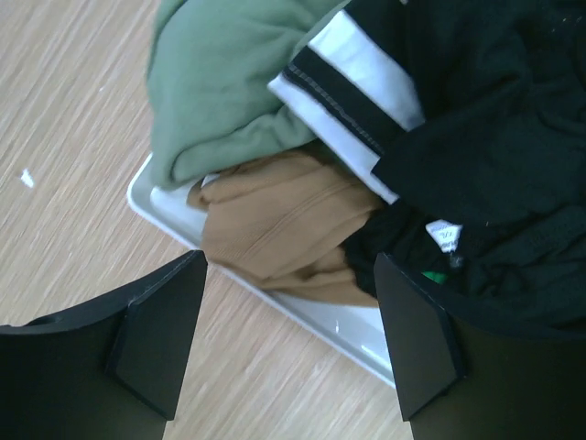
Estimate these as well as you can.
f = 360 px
Question: What is the position of the small white label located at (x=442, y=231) in cm, measured from the camera along the axes x forward, y left, z up?
Answer: (19.6, -8.1, -0.7)

